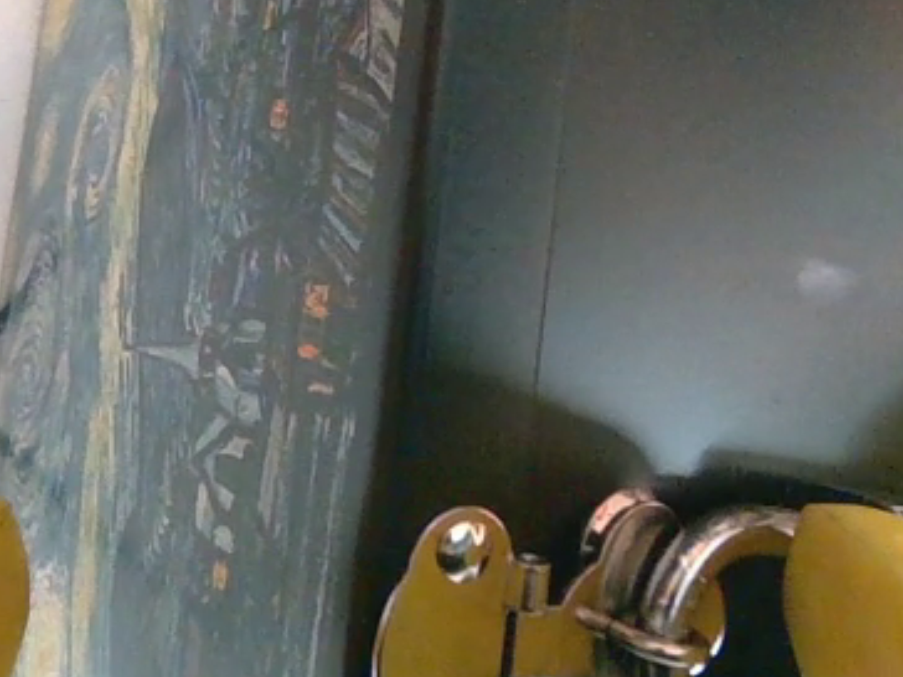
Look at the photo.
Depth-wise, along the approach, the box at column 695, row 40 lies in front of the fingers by 30 millimetres.
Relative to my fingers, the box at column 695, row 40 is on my right.
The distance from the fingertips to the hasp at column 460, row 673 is 14 millimetres.
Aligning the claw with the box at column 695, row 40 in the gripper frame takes 30 millimetres right and 41 millimetres up.
